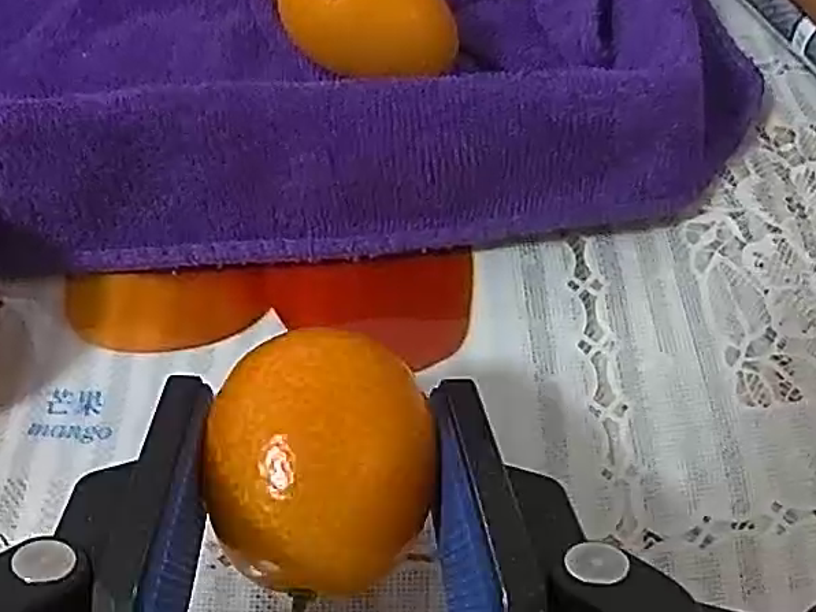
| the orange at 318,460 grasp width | 2.9 cm |
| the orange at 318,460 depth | 9.3 cm |
